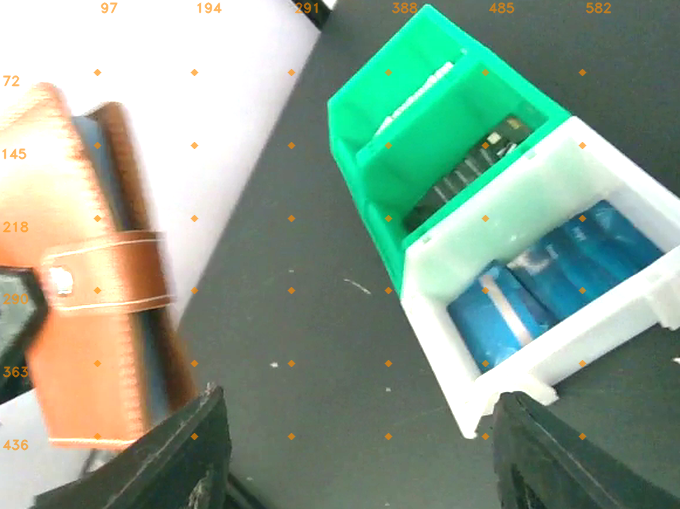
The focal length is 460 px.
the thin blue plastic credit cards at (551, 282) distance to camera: 320 millimetres
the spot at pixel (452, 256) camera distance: 338 millimetres
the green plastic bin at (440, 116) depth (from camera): 395 millimetres
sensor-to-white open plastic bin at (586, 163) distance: 296 millimetres
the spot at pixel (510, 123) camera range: 405 millimetres
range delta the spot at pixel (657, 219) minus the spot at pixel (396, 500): -96 millimetres
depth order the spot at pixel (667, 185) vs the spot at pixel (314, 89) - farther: the spot at pixel (314, 89)
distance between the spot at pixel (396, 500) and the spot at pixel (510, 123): 329 millimetres
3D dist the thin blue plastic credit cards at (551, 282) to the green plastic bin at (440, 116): 170 millimetres
